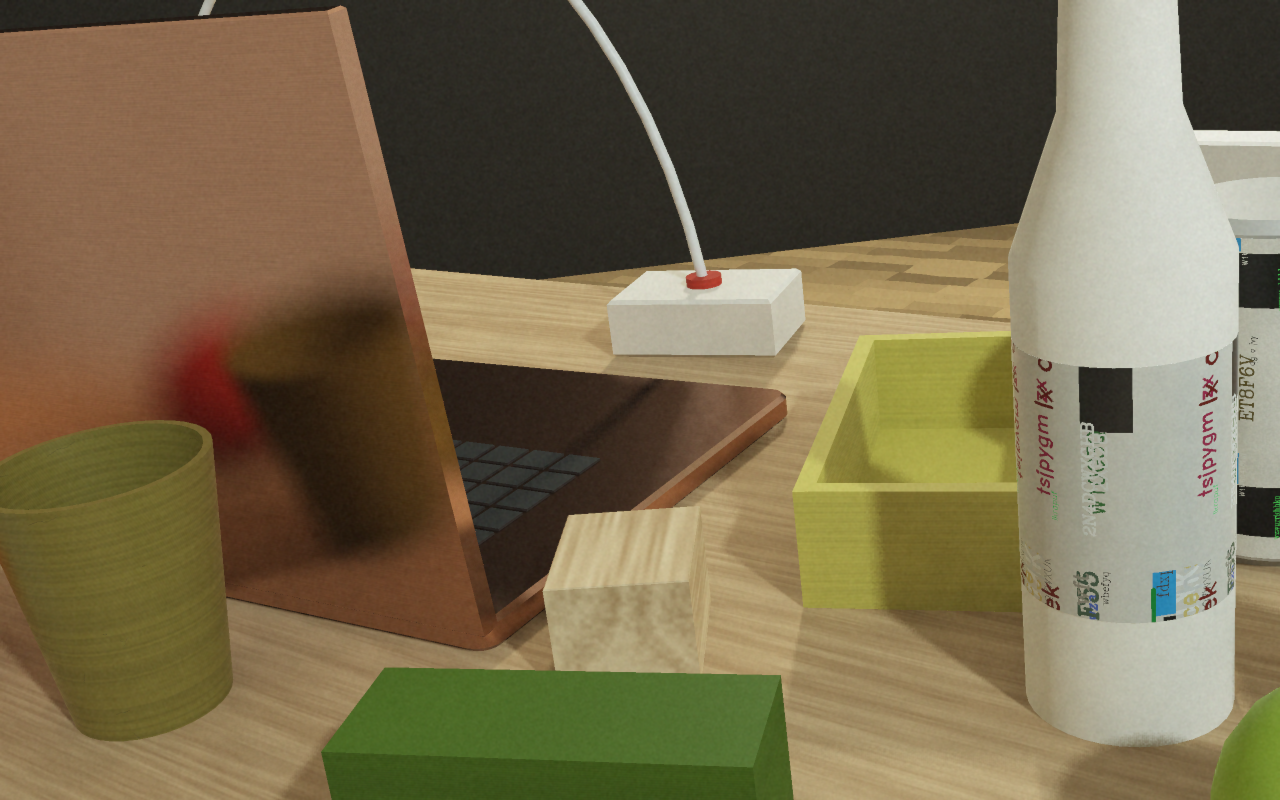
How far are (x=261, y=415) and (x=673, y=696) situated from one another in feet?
0.709

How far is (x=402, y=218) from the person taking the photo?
11.512ft

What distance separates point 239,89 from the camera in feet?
1.563

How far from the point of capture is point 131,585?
1.602 ft

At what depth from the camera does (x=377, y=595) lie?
553mm

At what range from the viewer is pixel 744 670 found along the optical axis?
506 millimetres

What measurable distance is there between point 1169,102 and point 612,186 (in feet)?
10.243

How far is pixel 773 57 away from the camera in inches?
133.26

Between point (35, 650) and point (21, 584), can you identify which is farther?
point (35, 650)

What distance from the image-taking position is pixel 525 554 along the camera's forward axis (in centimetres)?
58.2

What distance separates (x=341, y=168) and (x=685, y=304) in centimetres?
35.4

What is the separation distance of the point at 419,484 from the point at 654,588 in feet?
0.287

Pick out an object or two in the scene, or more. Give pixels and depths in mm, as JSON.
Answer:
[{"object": "laptop", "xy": [299, 330], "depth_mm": 511}, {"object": "block", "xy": [630, 592], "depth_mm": 492}]

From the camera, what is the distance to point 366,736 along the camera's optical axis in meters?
0.394

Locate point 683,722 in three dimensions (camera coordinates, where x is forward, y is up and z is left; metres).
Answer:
(0.382, -0.080, -0.011)

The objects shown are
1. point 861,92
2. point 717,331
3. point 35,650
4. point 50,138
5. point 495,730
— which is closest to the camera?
point 495,730

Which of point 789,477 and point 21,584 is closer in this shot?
point 21,584

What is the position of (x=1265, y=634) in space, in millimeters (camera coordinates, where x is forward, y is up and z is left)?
(488, -74, -198)
